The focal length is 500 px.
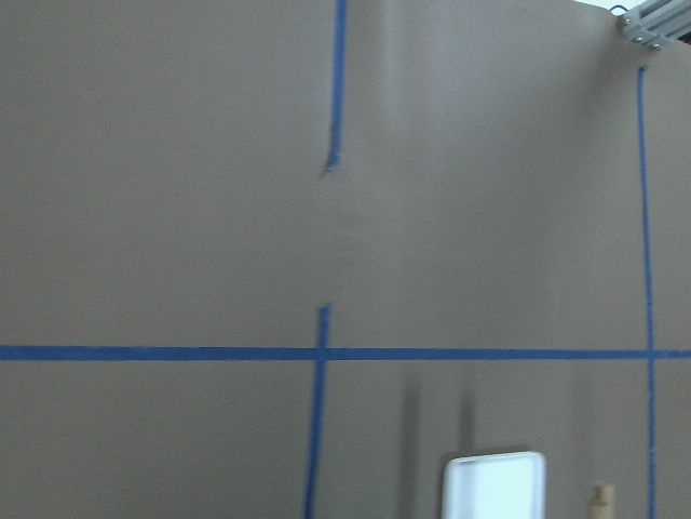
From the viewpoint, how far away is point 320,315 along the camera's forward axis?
1.358ft

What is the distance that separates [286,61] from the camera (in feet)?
1.403

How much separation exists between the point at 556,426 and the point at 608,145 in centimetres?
32.2

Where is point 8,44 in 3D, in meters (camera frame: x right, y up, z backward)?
(-0.234, 0.150, -0.344)

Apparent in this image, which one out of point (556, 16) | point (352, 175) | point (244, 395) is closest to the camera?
point (244, 395)

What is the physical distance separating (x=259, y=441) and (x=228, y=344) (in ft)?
0.256

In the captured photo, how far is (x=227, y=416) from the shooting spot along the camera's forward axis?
0.375 meters

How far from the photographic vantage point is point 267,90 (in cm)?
41.7

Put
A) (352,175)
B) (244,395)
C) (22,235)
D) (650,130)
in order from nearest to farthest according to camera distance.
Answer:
1. (22,235)
2. (244,395)
3. (352,175)
4. (650,130)

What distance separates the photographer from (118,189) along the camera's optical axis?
0.362m

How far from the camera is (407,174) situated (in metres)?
0.463

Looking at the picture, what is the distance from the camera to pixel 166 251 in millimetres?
371

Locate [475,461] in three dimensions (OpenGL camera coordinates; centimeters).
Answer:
(11.8, -18.0, -45.6)

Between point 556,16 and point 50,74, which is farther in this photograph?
point 556,16

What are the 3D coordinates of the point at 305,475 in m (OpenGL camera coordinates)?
(-0.032, -0.167, -0.394)

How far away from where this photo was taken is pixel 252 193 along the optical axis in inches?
15.82

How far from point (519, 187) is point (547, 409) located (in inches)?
8.84

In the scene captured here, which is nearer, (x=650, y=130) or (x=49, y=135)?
(x=49, y=135)

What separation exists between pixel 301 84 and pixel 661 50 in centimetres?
50.3

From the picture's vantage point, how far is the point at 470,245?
0.483 metres

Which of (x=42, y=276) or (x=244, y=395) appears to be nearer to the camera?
(x=42, y=276)

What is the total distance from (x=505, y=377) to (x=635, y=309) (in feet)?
0.657

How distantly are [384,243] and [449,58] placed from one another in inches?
8.06
